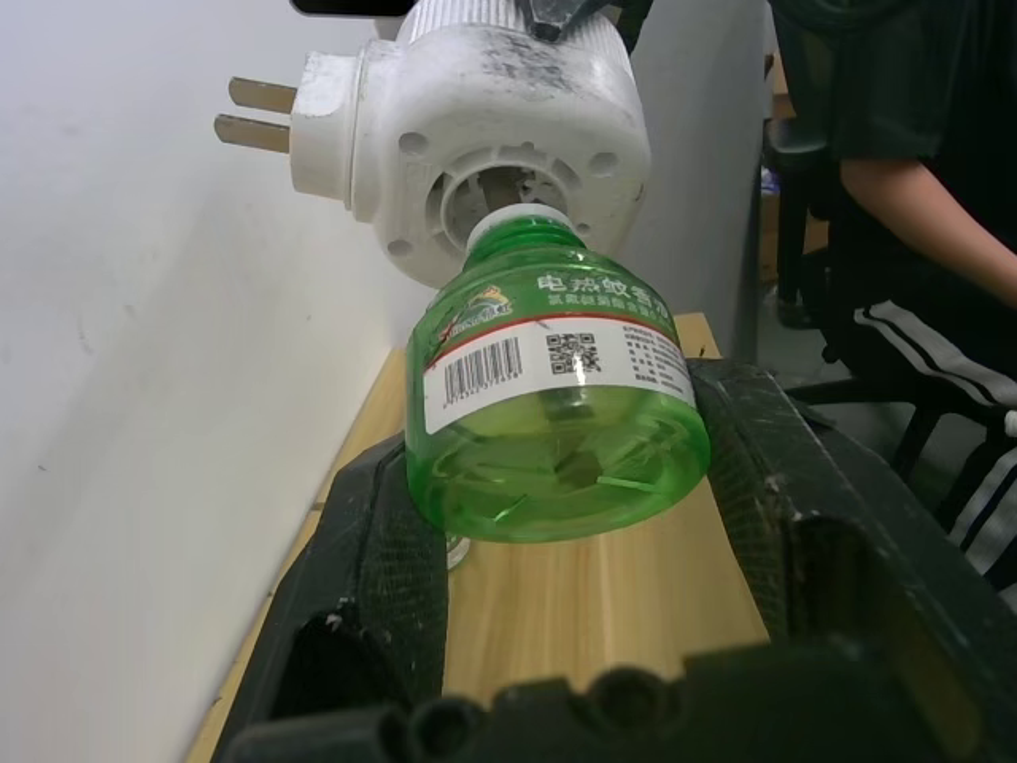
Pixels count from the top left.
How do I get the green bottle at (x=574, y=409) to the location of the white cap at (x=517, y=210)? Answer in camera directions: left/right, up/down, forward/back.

left by 0.006 meters, up by 0.031 meters, forward by 0.027 meters

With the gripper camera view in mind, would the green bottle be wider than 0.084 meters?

no

